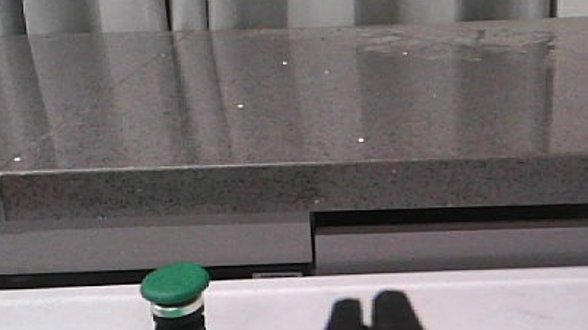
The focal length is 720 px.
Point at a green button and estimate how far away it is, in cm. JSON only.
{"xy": [174, 285], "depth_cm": 40.8}
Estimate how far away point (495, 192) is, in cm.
53.7
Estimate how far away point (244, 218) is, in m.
0.56
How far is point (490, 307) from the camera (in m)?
0.52
